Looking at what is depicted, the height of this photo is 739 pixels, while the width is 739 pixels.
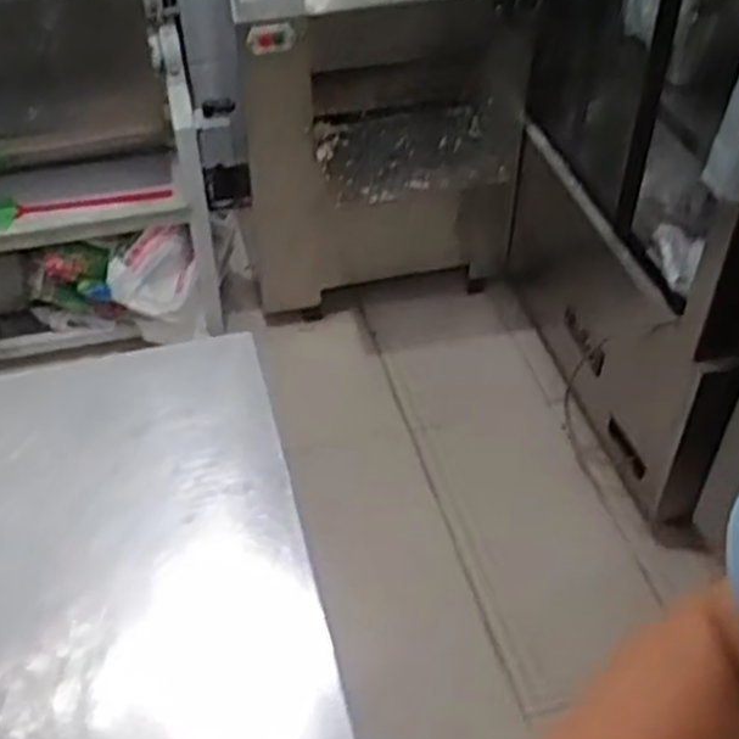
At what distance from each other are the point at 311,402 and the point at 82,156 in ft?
2.146

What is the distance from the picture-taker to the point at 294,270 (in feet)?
6.924

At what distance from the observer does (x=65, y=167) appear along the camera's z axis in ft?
5.867

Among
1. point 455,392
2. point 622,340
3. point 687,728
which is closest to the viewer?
point 687,728

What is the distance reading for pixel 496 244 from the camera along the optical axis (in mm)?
1924

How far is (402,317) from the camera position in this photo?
6.588ft

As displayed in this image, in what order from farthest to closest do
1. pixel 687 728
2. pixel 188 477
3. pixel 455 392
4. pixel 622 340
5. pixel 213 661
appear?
pixel 455 392 → pixel 622 340 → pixel 188 477 → pixel 213 661 → pixel 687 728

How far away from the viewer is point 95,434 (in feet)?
3.029

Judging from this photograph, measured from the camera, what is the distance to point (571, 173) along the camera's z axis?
1.695 metres

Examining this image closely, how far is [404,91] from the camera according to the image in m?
1.761

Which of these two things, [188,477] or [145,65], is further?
[145,65]

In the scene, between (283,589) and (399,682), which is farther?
(399,682)

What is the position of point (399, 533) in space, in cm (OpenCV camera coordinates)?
(5.4, 30.7, 181.7)

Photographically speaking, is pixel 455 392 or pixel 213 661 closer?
pixel 213 661

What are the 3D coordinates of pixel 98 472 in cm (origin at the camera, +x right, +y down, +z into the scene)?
(-25.9, 9.8, 89.2)

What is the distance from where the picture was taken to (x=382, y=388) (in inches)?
74.00

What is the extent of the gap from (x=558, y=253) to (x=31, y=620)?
1.406 meters

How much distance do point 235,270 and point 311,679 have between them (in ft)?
4.803

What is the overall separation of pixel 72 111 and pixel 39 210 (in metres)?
0.207

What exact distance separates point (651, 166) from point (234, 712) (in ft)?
3.870

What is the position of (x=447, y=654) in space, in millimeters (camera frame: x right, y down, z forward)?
(137, 510, 1761)

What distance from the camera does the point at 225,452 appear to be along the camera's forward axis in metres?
0.904

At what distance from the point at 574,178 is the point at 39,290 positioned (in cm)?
106.9
